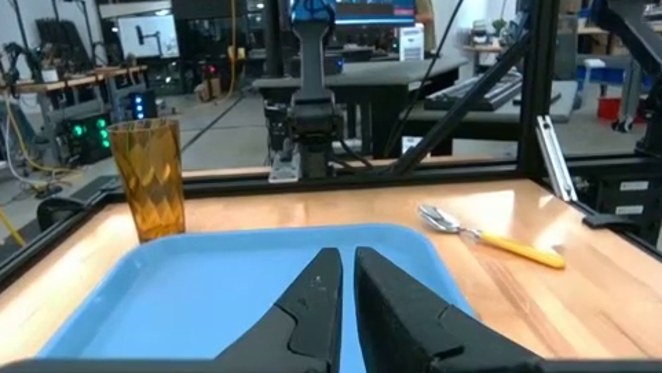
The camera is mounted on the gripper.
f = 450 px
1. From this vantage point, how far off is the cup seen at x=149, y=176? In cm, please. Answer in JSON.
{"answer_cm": 51.4}
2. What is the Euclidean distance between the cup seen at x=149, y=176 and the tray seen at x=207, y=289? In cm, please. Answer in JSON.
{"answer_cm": 15.1}
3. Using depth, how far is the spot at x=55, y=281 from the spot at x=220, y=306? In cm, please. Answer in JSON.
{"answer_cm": 23.2}
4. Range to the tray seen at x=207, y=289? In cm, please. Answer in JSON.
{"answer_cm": 48.0}
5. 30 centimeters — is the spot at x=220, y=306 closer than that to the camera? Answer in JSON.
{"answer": false}
